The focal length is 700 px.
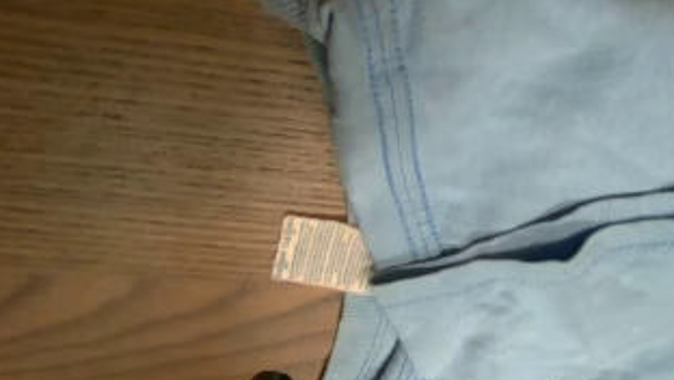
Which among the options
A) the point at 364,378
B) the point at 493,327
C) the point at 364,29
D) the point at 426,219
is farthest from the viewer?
the point at 364,378

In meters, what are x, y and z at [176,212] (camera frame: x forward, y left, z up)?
(0.214, 0.046, -0.006)

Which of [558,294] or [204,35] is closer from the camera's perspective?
[204,35]

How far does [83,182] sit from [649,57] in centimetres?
16.1

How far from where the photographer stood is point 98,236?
216 millimetres

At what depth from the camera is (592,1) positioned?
176 millimetres

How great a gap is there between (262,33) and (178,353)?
118 mm

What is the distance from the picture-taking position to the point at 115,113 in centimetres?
19.4

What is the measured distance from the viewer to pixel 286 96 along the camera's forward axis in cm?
19.5

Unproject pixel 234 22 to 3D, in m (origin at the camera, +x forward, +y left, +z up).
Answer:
(0.182, 0.025, 0.043)

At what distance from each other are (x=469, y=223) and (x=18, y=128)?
0.127 m

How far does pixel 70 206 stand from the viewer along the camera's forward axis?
0.209 metres

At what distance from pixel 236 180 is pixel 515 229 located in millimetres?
85

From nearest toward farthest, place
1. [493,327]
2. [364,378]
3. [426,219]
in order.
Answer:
1. [426,219]
2. [493,327]
3. [364,378]

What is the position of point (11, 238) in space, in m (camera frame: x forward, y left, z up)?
(0.214, 0.092, -0.014)

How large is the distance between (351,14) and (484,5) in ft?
0.114

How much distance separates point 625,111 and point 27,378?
20.9 centimetres

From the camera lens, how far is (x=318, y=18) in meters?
0.163

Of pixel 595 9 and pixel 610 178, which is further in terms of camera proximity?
pixel 610 178

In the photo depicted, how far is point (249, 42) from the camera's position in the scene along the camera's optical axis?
7.28 inches

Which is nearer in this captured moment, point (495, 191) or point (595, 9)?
point (595, 9)

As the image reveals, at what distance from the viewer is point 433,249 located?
217 mm

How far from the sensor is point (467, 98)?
0.185 meters
